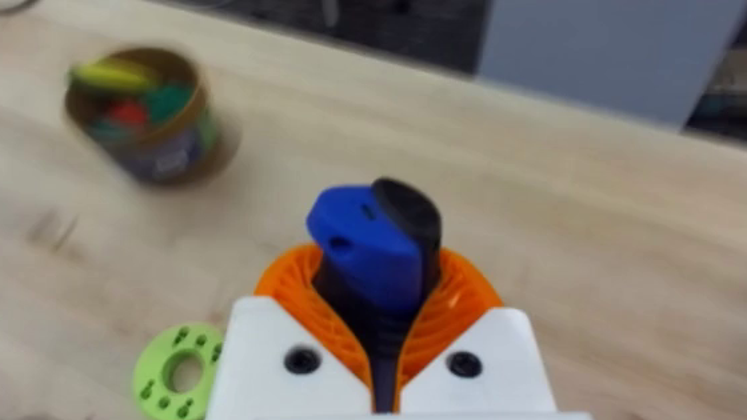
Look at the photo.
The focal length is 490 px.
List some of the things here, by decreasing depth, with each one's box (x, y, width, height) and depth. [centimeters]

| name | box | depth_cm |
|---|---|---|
| brown bucket | [64, 48, 156, 136] | 51.5 |
| yellow toy banana | [69, 59, 91, 36] | 50.4 |

